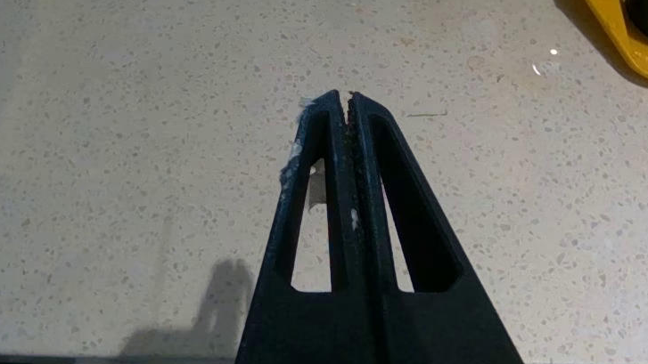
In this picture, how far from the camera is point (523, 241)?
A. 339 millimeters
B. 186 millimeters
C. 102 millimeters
A
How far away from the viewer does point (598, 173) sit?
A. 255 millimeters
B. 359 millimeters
B
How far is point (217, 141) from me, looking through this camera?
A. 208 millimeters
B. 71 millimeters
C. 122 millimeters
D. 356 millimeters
D
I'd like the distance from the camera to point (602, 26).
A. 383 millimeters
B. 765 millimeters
A
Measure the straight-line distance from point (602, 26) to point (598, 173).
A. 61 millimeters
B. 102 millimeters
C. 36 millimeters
B
